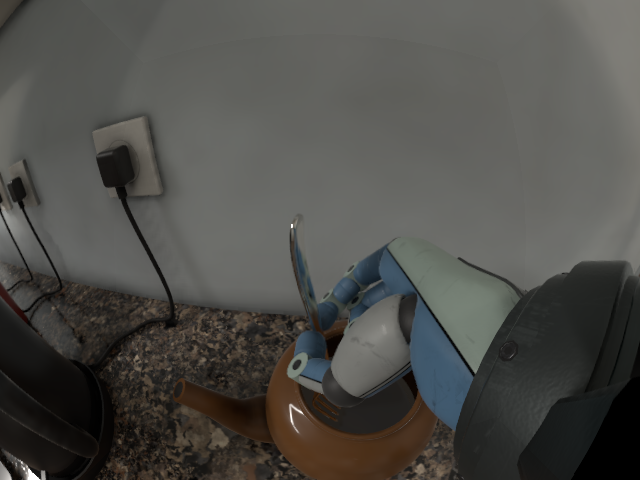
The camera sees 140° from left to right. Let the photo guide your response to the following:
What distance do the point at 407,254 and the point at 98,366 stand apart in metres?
0.397

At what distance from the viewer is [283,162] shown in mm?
221

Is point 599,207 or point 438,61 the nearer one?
point 438,61

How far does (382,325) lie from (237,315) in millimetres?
301

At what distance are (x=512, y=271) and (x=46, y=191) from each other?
69.1cm

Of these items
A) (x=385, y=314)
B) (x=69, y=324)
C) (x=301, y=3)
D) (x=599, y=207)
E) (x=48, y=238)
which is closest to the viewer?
(x=385, y=314)

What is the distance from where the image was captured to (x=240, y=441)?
0.196m

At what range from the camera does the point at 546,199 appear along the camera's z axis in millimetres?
217

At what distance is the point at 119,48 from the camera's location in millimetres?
150

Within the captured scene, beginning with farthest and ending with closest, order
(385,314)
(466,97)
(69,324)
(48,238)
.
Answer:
(48,238) > (69,324) > (466,97) > (385,314)

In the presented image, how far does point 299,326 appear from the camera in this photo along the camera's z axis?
322mm

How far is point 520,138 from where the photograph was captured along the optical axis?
0.610ft

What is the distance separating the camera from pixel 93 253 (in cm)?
30.6

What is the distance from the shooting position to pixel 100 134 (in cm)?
19.3

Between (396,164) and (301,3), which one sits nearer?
(301,3)

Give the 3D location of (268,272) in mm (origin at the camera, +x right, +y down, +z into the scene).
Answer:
(-60, 38, 297)

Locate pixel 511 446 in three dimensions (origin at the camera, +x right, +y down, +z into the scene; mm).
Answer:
(27, 30, 22)

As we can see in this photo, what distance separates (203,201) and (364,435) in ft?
0.803

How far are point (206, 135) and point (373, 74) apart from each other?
0.152 metres

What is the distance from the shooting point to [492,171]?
209mm

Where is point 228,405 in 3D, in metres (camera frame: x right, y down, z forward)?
(-0.067, 0.121, 0.157)

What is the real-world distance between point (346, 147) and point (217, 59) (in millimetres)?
135

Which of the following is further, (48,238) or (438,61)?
(48,238)
